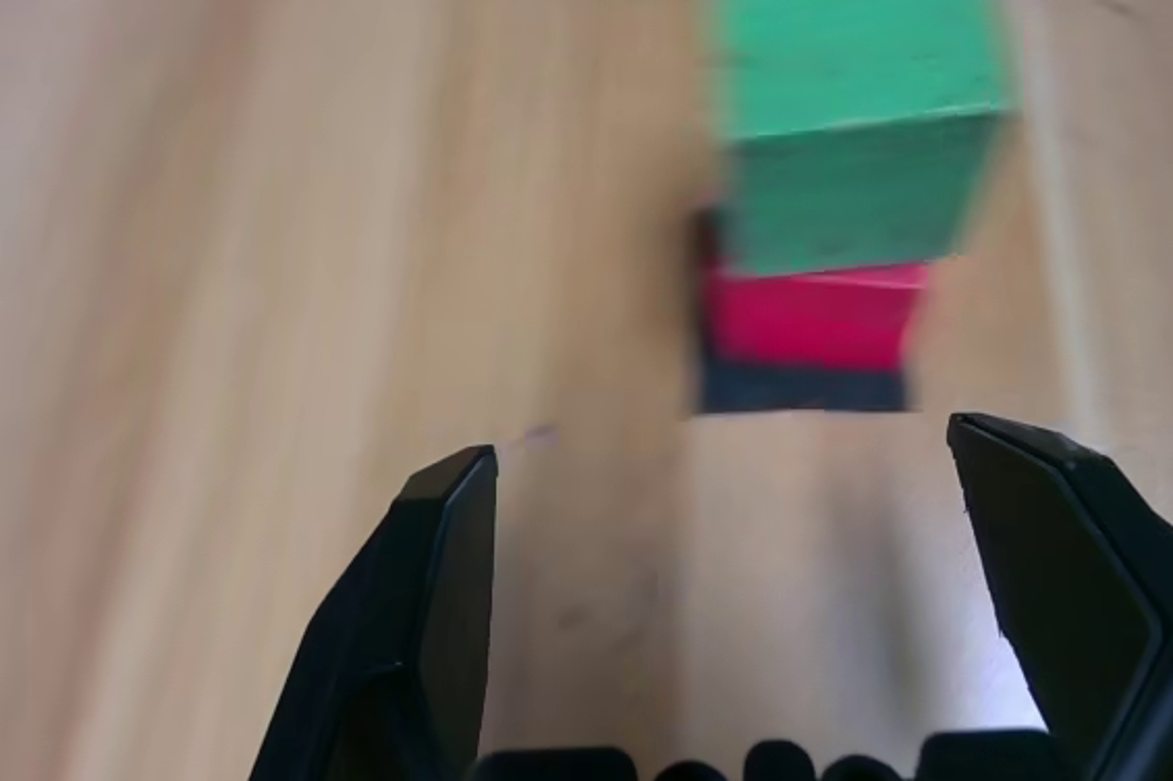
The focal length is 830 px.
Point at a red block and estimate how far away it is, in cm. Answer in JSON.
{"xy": [843, 318], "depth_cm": 16.4}
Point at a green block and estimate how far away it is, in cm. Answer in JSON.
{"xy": [862, 90], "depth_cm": 11.7}
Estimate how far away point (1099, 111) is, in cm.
20.1
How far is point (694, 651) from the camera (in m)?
0.172
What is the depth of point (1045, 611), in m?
0.098
